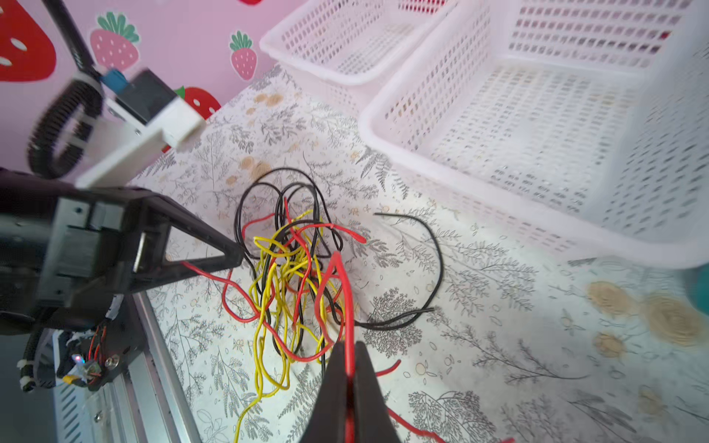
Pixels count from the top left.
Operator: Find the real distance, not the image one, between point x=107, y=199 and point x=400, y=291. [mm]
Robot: Around 248 mm
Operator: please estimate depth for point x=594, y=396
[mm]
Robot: Around 194 mm
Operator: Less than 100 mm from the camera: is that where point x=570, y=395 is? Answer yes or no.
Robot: No
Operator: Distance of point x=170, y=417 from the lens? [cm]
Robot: Around 26.4 cm
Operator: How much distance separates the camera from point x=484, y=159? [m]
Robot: Around 0.315 m
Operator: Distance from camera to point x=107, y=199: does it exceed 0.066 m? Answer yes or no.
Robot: Yes
